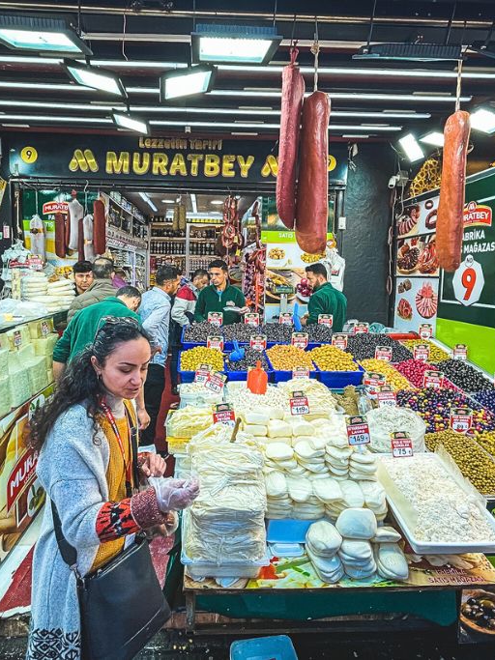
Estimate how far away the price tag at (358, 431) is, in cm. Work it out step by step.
Edges: (358, 415), (358, 446)
True size ≈ 17.0 cm
Apparent size = 446 − 415 = 31 px
Focal length ≈ 450 px
Distance from the camera = focal length × true size / apparent size = 450 × 17.0 / 31 = 246.8 cm
